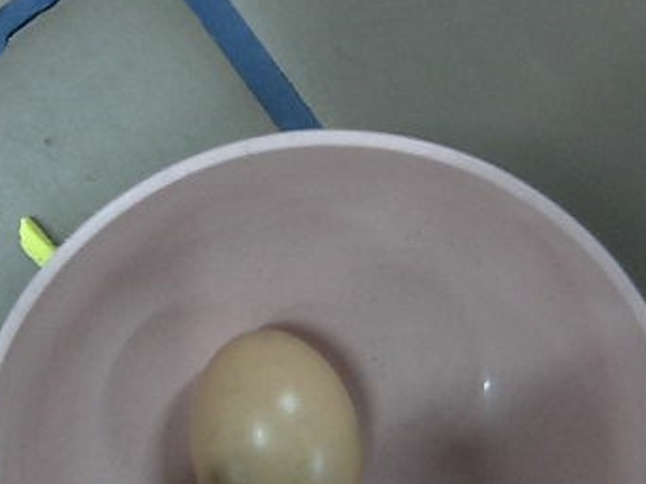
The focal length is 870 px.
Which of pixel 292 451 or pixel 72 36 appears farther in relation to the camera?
pixel 72 36

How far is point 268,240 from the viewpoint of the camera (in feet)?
0.732

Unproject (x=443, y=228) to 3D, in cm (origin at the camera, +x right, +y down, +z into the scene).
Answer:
(2.8, -0.3, 20.7)

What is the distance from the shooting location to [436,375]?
23.6 cm

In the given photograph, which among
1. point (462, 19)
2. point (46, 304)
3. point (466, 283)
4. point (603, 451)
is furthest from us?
point (462, 19)

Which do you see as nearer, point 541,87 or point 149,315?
point 149,315

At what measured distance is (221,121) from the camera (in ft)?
0.790

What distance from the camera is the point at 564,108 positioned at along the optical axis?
0.800 ft

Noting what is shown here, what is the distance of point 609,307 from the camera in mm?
182

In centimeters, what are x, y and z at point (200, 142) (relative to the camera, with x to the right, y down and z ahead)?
(-3.4, -2.7, 24.1)

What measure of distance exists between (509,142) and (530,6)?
3.7 centimetres

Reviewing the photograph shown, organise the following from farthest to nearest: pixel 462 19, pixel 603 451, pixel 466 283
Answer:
pixel 462 19 > pixel 466 283 > pixel 603 451

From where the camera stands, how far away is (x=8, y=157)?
239 millimetres

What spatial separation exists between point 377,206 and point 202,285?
5.2 centimetres

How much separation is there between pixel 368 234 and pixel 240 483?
69 mm

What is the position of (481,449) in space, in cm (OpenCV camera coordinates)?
(4.2, 5.5, 23.0)

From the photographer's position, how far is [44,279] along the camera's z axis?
0.559 feet

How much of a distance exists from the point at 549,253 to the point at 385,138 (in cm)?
4.5

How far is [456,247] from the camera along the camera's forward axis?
0.211m

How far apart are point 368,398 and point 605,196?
0.285 feet

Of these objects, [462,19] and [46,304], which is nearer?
[46,304]

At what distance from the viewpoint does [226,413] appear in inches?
8.29

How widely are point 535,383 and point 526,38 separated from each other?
0.095m
